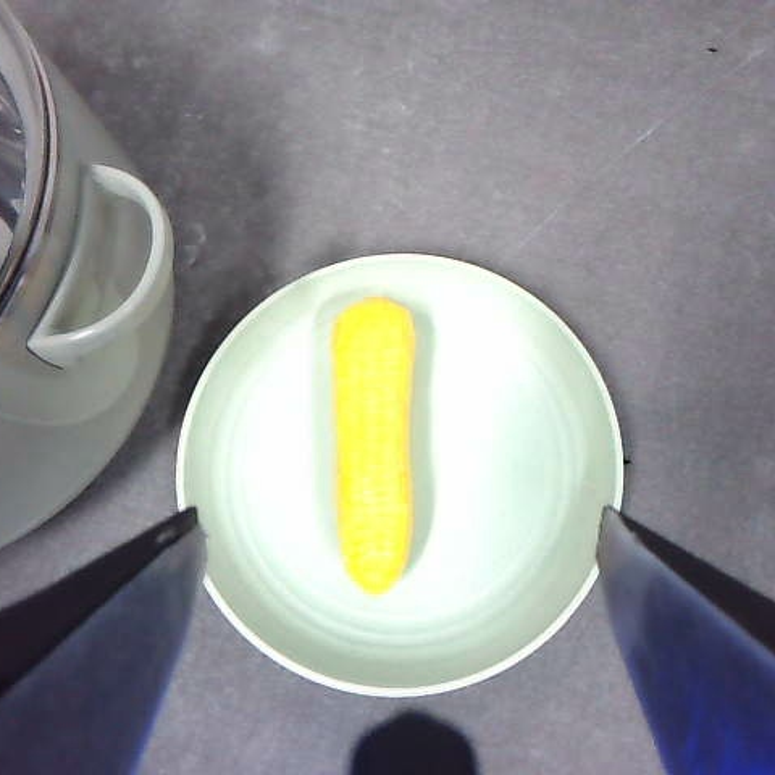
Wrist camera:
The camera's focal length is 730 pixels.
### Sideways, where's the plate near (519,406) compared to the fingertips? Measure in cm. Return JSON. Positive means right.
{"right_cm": 5.8}

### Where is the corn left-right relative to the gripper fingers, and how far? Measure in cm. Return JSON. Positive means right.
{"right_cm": -1.3}

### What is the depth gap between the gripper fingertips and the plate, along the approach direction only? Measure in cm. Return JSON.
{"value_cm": 21.0}

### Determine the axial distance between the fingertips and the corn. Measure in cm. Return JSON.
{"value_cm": 17.0}

